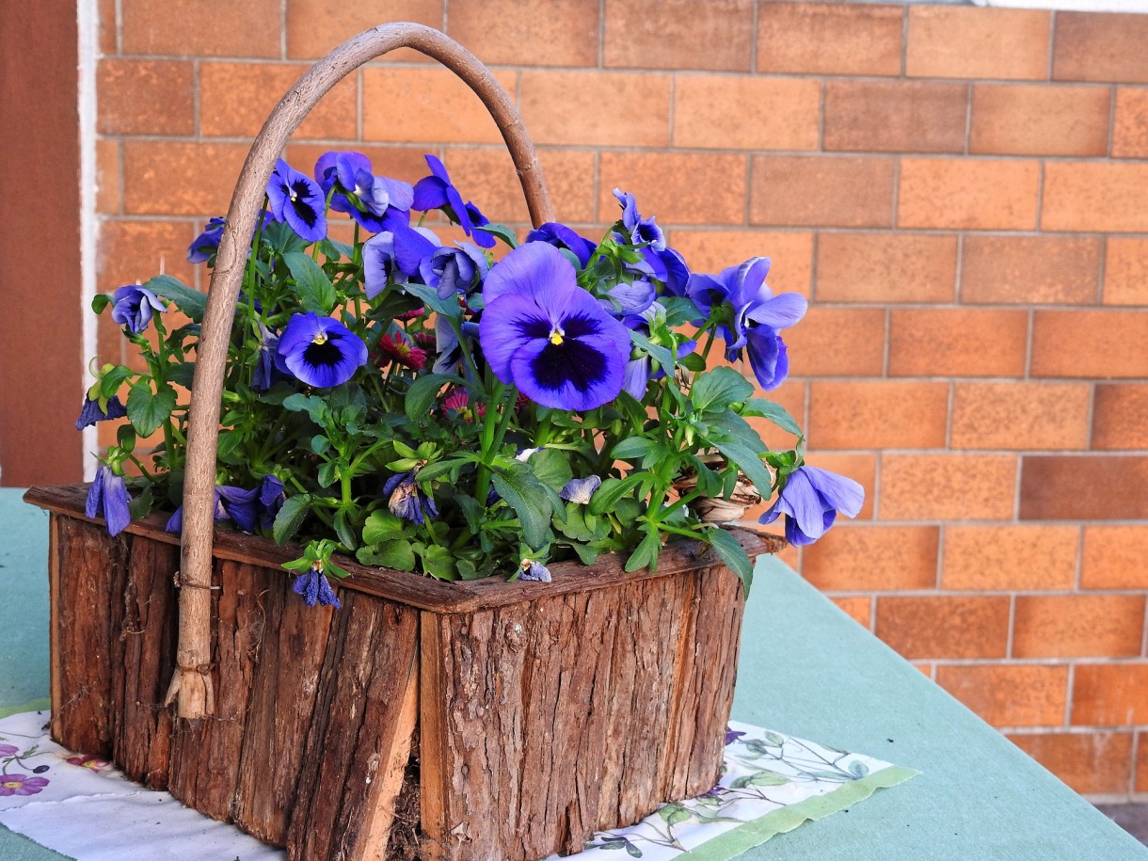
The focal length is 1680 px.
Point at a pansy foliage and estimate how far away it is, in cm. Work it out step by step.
Position in the image: (462, 388)
Edges: (94, 371), (857, 486)
Size in pixels = sqrt((857 - 94)^2 + (486 - 371)^2) = 772 px
Real size ≈ 37.8 cm
Distance from the camera = focal length * real size / size in pixels = 1680 * 37.8 / 772 = 82.3 cm
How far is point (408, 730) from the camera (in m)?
0.785
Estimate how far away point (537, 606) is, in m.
0.784
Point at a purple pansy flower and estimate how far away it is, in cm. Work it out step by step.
Position in the image: (550, 332)
Edges: (501, 262), (603, 403)
Size in pixels = sqrt((603 - 501)^2 + (403 - 262)^2) = 174 px
Real size ≈ 7.6 cm
Distance from the camera = focal length * real size / size in pixels = 1680 * 7.6 / 174 = 73.4 cm
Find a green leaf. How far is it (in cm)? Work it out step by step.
Position in the image: (526, 502)
Edges: (509, 466), (544, 546)
Size in pixels = sqrt((544 - 509)^2 + (546 - 466)^2) = 87 px
Real size ≈ 3.9 cm
Distance from the camera = focal length * real size / size in pixels = 1680 * 3.9 / 87 = 75.3 cm
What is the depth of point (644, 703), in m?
0.849
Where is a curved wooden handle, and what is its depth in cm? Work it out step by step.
Position in the image: (230, 287)
Edges: (167, 700), (407, 23)
Size in pixels = sqrt((407 - 167)^2 + (700 - 23)^2) = 718 px
Real size ≈ 34.6 cm
Distance from the camera = focal length * real size / size in pixels = 1680 * 34.6 / 718 = 81.0 cm
